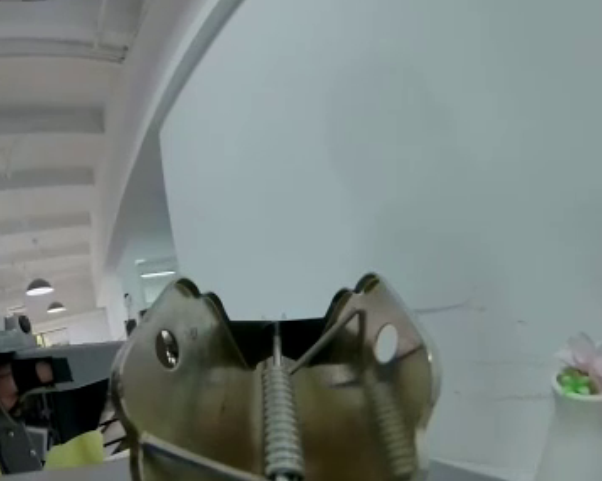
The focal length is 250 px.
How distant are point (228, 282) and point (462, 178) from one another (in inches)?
27.46

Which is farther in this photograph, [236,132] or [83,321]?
[83,321]

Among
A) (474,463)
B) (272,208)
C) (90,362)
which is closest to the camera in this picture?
(90,362)

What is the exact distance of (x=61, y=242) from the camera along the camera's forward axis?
13.092ft

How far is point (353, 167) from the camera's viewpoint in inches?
19.60

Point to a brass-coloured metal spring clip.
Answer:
(274, 417)

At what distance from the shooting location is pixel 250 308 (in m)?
0.725

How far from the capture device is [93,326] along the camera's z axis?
13.392 feet

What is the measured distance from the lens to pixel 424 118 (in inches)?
15.93

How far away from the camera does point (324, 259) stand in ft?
1.781

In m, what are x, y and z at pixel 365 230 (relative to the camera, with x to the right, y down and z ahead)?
(0.120, -0.021, 0.480)

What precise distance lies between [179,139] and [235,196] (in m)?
0.553

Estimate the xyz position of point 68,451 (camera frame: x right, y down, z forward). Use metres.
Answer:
(-1.187, 0.980, 0.673)

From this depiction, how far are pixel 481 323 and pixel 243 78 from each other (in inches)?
33.86

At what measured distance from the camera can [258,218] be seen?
69.3cm

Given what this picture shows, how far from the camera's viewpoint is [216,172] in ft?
2.771

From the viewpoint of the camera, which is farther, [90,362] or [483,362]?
[483,362]

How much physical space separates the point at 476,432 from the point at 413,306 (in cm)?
24.7
